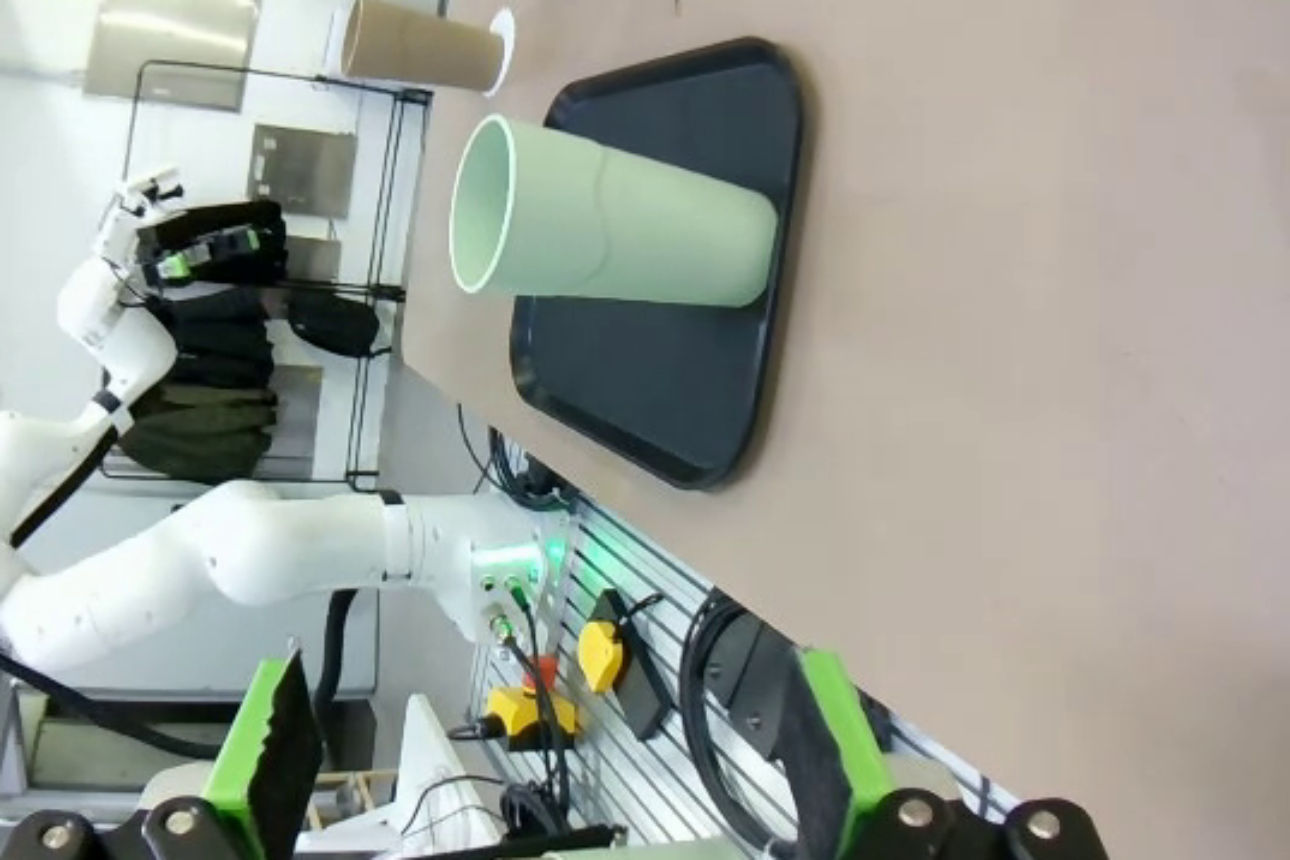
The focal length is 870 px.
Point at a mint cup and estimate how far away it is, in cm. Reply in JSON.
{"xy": [560, 212], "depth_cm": 38.4}
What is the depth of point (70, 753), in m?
4.511
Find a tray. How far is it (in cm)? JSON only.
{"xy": [661, 380], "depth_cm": 55.2}
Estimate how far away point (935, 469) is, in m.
0.346
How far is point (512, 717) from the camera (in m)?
0.915
